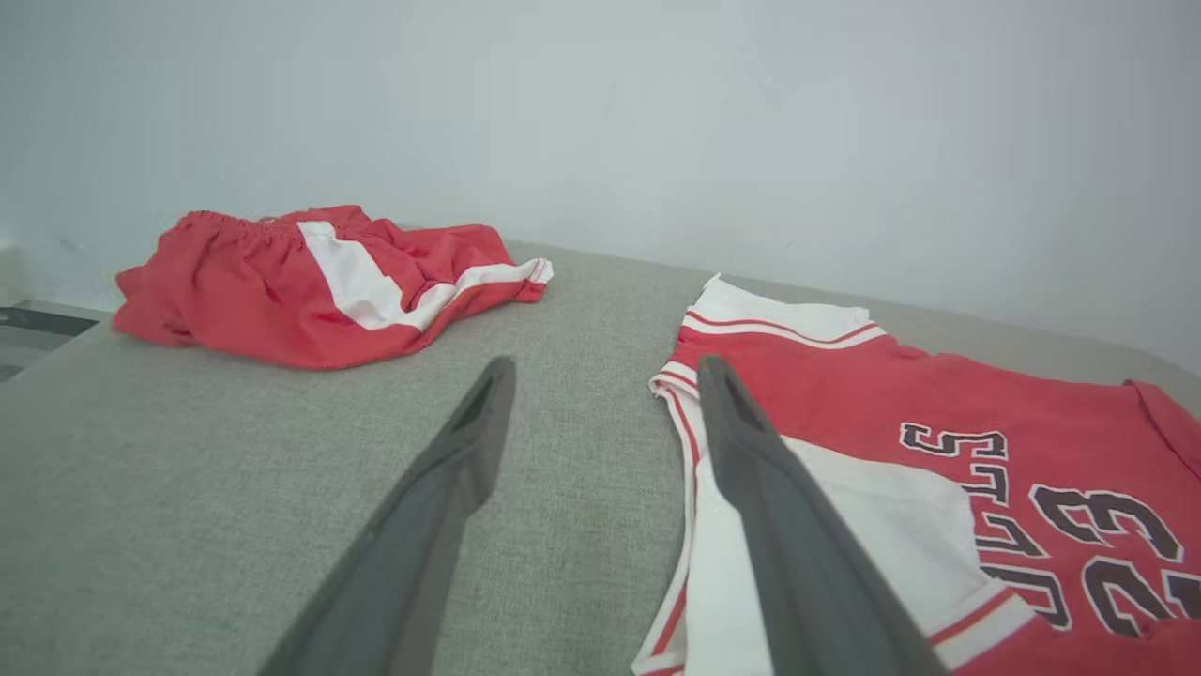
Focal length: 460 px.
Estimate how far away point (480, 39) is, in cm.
50.8
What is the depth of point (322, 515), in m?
0.19
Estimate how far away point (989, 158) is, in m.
0.56
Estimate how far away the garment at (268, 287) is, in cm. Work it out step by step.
Real size ~ 27.5 cm
Opposite edges: (120, 287), (544, 287)
Apparent size = 544 - 120 = 424 px
Depth = focal length * real size / apparent size = 460 * 27.5 / 424 = 29.8 cm
